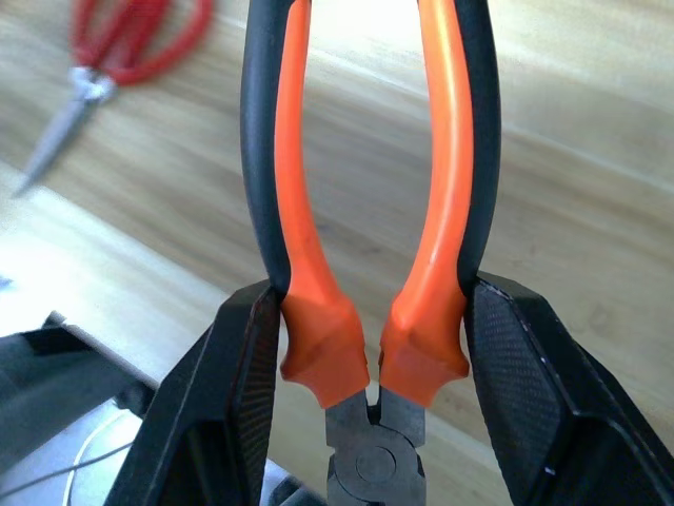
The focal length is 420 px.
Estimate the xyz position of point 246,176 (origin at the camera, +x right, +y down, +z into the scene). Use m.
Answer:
(-0.017, -0.016, 0.083)

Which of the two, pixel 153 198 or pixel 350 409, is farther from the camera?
pixel 153 198

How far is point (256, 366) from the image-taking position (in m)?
0.072

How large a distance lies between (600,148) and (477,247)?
151mm

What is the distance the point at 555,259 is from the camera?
0.183 meters

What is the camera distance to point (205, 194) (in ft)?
0.747

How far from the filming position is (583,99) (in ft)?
0.644

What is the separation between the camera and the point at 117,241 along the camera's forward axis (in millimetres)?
233

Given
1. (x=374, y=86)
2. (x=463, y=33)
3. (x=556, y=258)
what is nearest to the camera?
(x=463, y=33)

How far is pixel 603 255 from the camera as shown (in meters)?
0.180

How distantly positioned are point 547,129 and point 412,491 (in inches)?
6.89

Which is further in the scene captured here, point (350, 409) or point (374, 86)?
point (374, 86)

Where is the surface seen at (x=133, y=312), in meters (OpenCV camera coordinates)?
(-0.105, 0.031, 0.221)

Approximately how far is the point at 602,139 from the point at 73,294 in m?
0.284

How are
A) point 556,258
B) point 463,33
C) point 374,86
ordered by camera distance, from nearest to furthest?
point 463,33, point 556,258, point 374,86

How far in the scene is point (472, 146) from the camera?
0.259 ft

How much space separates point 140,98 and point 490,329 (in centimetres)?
24.5

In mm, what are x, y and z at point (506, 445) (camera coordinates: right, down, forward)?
(32, 35, 74)

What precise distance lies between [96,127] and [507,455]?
0.271 metres

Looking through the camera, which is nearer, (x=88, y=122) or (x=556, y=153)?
(x=556, y=153)

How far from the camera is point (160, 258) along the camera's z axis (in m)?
0.226

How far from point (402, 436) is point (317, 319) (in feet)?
0.113

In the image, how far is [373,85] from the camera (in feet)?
0.723
